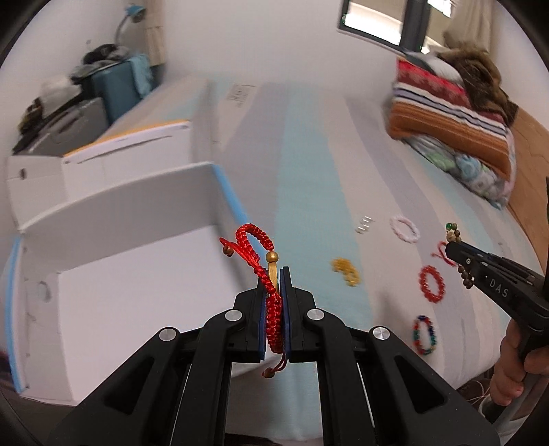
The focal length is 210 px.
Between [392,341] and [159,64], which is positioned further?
[159,64]

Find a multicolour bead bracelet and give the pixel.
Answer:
[425, 335]

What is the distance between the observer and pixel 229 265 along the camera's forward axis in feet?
0.952

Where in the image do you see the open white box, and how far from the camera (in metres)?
[137, 274], 0.254 metres

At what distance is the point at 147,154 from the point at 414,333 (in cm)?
60.6

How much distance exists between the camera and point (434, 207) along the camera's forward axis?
476 mm

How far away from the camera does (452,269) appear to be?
333mm

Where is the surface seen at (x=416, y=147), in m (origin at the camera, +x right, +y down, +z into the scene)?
(0.646, -0.358, 0.743)

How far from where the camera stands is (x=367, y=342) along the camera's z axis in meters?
0.065

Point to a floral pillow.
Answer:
(450,113)

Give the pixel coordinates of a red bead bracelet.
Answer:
[431,284]

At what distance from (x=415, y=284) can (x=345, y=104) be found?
0.935 m

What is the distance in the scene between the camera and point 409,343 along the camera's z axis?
0.766 feet

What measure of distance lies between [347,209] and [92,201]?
430 mm

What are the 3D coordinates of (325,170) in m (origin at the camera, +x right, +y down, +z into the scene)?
(0.128, -0.138, 0.496)

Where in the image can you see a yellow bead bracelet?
(347,271)

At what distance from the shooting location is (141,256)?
0.896ft

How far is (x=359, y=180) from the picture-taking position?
49.1 cm

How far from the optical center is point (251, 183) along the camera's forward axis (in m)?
0.419

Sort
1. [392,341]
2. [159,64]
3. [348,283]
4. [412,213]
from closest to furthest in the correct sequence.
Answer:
[392,341]
[348,283]
[412,213]
[159,64]

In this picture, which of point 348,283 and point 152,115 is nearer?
point 348,283

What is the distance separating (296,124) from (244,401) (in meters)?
0.753

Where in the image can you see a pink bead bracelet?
(405, 229)
